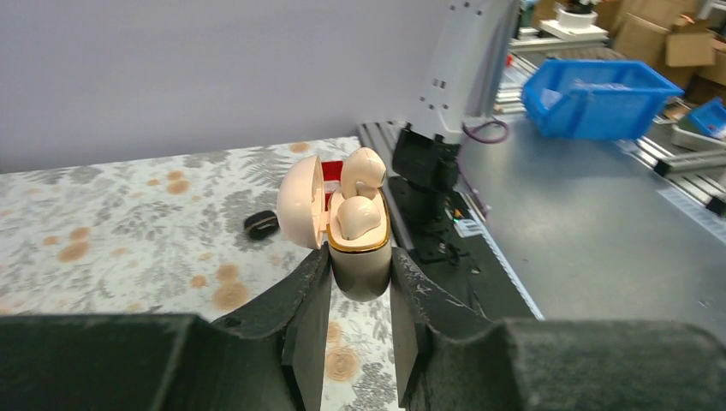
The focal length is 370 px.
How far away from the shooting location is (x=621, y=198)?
62.0 cm

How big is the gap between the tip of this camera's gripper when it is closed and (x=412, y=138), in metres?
0.36

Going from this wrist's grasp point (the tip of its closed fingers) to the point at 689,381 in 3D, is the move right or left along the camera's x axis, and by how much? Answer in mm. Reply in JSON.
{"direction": "right", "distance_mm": 29}

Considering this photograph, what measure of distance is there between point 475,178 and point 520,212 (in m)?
0.11

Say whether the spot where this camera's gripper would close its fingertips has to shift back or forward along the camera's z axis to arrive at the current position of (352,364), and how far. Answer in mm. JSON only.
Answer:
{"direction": "forward", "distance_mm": 257}

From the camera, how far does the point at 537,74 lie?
81.7 cm

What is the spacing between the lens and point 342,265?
125 millimetres

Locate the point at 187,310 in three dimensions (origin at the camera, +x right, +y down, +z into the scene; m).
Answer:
(-0.223, 0.127, 0.459)

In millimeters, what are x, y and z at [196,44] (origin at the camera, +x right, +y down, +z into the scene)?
(-300, -293, 650)

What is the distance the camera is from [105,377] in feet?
0.10

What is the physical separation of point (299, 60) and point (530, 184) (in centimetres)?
48.9

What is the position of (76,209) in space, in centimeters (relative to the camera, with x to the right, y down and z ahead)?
(-48.2, 0.0, 60.8)

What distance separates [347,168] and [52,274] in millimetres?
564

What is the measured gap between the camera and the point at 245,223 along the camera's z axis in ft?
1.80

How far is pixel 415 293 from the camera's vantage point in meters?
0.09

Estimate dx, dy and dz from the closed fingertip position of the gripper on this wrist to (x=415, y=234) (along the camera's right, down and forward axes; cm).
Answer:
(7.8, 1.8, 39.9)

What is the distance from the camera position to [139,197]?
24.85 inches

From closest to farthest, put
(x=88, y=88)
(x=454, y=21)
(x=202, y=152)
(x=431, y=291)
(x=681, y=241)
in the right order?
(x=431, y=291), (x=454, y=21), (x=681, y=241), (x=88, y=88), (x=202, y=152)

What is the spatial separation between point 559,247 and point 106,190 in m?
0.76

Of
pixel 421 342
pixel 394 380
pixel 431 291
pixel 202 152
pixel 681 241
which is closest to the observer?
pixel 421 342

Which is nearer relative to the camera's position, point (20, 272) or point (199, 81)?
point (20, 272)

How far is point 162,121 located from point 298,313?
77.0 cm

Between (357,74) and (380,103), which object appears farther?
(380,103)

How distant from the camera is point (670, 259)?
517mm

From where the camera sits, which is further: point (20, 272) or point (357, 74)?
point (357, 74)

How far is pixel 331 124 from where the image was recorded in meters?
0.81

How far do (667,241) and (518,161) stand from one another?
264 mm
